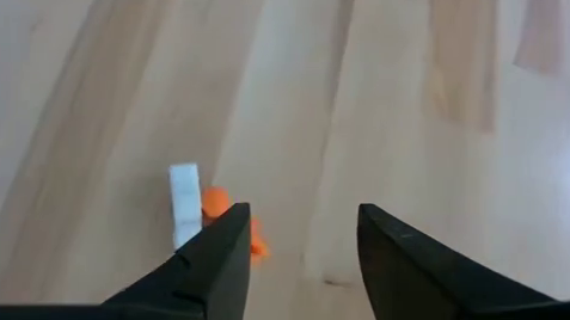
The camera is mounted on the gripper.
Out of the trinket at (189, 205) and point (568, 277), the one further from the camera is point (568, 277).
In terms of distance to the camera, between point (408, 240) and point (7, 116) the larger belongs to point (7, 116).
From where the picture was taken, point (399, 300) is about 0.08 m away.
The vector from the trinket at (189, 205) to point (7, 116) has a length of 0.09 m.
